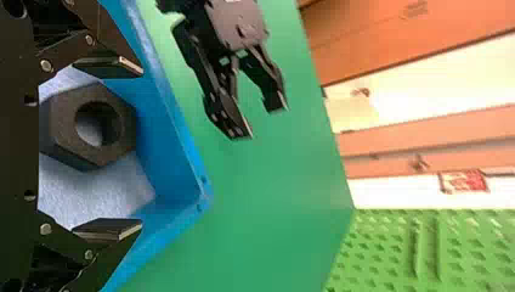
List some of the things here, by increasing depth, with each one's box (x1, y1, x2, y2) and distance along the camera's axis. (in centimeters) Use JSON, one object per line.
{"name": "black hex nut", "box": [39, 83, 136, 172], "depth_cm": 25.3}
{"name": "green textured mat", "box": [121, 0, 353, 292], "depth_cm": 63.7}
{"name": "green textured mat", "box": [326, 210, 515, 292], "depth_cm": 81.2}
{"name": "orange wooden drawer", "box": [343, 139, 515, 179], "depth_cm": 135.0}
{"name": "orange wooden drawer", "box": [338, 105, 515, 157], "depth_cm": 161.1}
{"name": "orange wooden drawer", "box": [302, 0, 515, 85], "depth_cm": 246.7}

